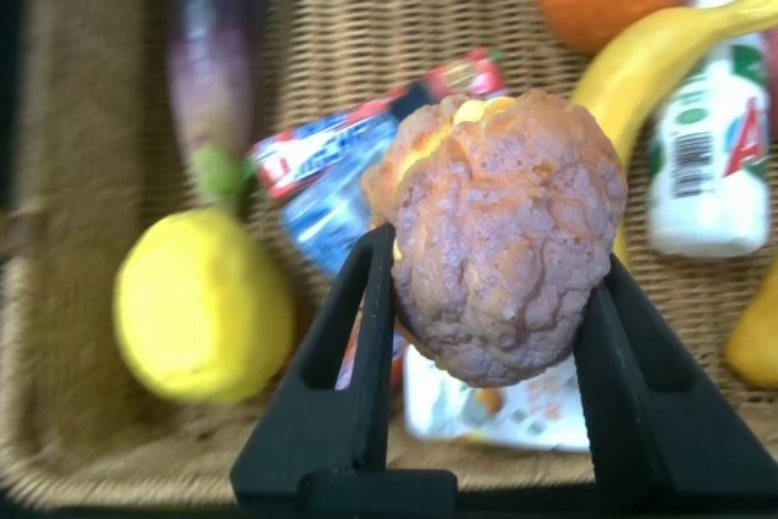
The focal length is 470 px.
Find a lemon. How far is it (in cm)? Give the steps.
Position in the image: (202, 294)
Edge pixels: (203, 209), (203, 400)
Size in pixels = 400 - 209 = 191 px
Actual size ≈ 7.7 cm
Depth = focal length × actual size / size in pixels = 470 × 7.7 / 191 = 18.9 cm
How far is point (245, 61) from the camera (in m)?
0.219
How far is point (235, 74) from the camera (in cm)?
21.6
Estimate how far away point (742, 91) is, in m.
0.202
